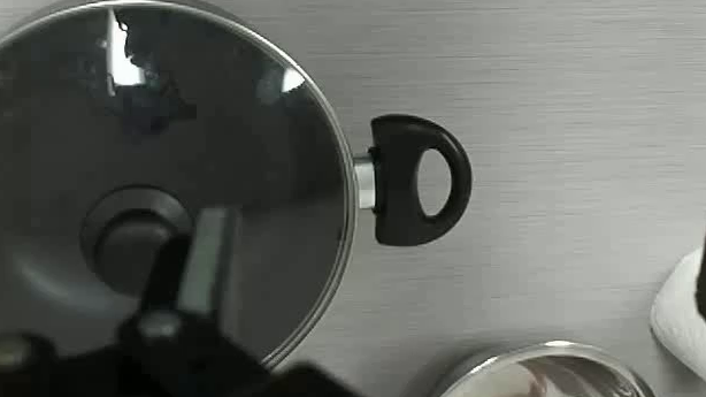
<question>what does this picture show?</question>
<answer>A close view from above of a lidded pot with a black side handle on a grey surface, with part of a round metal container and a white object nearby.</answer>
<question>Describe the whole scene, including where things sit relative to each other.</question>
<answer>A pot with a glass lid and a black loop handle fills the left side of a grey, brushed-metal-looking surface. A shiny metal rim of a round container shows at the bottom right, with a white object partly in view at the right edge. Dark, blurry gripper parts cover the lower left.</answer>
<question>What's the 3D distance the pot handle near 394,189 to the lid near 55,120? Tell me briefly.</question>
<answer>Just about 19cm.</answer>
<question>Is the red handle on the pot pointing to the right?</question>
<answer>It points right, but it's black.</answer>
